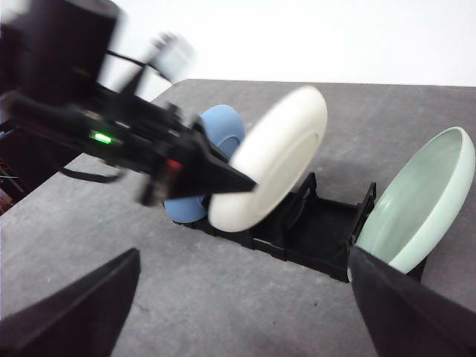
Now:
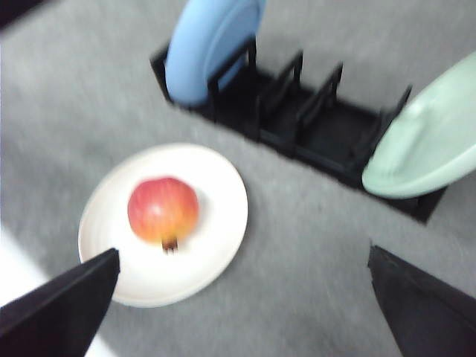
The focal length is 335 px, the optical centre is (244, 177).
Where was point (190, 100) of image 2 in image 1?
[191, 222]
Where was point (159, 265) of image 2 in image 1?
out of view
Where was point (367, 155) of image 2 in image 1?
[349, 247]
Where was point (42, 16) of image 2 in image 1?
[74, 165]
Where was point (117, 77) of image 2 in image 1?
[134, 207]
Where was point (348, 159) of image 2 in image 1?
[335, 252]
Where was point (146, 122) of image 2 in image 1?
[157, 242]
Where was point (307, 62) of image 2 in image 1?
hidden
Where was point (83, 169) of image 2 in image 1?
hidden
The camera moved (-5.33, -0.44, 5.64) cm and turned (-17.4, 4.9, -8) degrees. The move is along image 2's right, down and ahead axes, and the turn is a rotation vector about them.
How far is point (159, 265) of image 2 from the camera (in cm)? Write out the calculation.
In image 1: out of view, so can't triangulate
Estimated depth ≈ 38.0 cm
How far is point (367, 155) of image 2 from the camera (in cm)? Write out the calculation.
In image 1: (349, 247)
Lens distortion: small
With the camera's turn undone = (349, 247) rotated by (17.4, -4.9, 8) degrees = (313, 155)
Parallax in x = 313 - 367 = -54 px
Pixels from centre = 313 - 244 = 69 px
Depth = (focal length * move right - pixels from centre * move ahead) / parallax = (335 * (-5.33) - 69 * 5.64) / (-54) = (-1785.55 - 389.16) / (-54) = -2174.71 / (-54) = 40.3 cm
